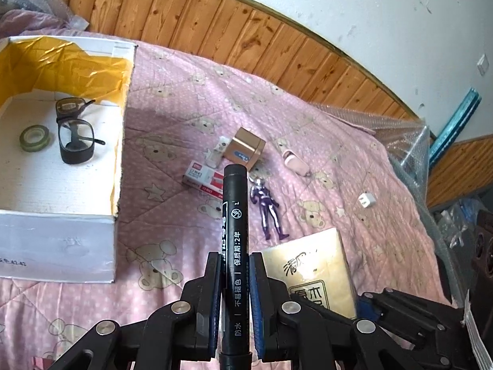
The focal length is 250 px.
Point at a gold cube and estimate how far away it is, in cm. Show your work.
Pixel: (245, 145)
Opposite edges: (230, 140), (259, 158)
Size in pixels = sqrt((259 - 230)^2 + (158 - 140)^2) = 34 px
Real size: about 5.4 cm
Distance = focal length * real size / size in pixels = 250 * 5.4 / 34 = 39.7 cm
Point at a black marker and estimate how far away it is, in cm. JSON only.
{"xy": [235, 235], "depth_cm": 12.1}
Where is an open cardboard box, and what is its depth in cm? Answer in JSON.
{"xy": [36, 235], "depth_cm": 12.2}
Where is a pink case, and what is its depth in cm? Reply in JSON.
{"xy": [296, 163], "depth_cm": 45.8}
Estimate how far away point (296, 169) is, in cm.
46.4
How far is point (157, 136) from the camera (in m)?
0.370
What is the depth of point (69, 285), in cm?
19.0
